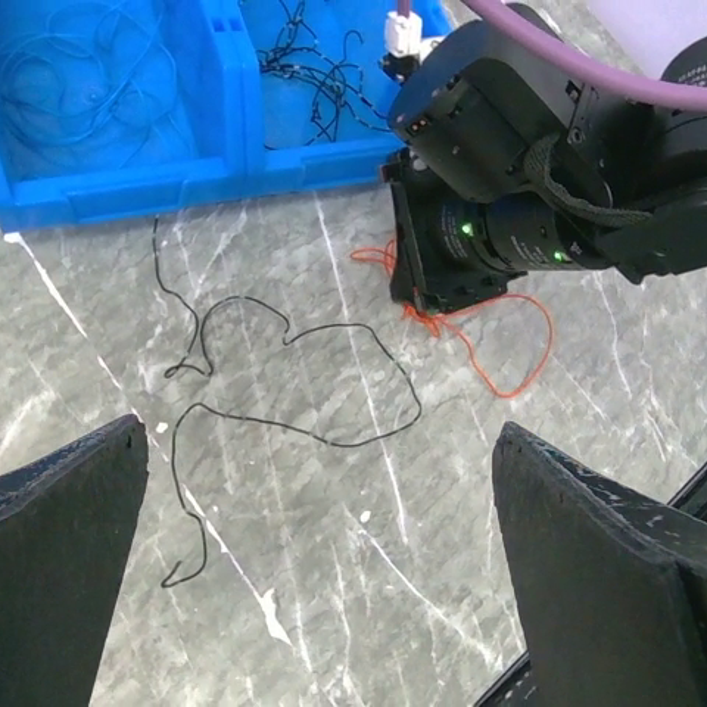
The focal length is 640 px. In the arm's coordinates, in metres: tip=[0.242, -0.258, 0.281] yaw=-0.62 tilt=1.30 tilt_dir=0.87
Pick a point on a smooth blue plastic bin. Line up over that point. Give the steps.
Smooth blue plastic bin: pixel (153, 106)
Going straight down, the gripper lands at: (210, 550)
Error right in the image ≈ -0.073 m
Error up in the image ≈ 0.313 m
Image right, in the arm's axes = (cos(yaw), sin(yaw)) = (cos(-0.62), sin(-0.62)) = (0.814, -0.581)
Image up, in the arm's axes = (-sin(yaw), cos(yaw)) = (0.581, 0.814)
Move = error right * image right + error up * image up = -0.073 * (0.814, -0.581) + 0.313 * (0.581, 0.814) = (0.122, 0.297) m
Goal = tip + move = (0.242, -0.258) + (0.122, 0.297) = (0.364, 0.039) m
Distance to move = sqrt(0.122^2 + 0.297^2) = 0.321 m
Lined up before the move (within 0.02 m)? 0.321 >= 0.02, so no
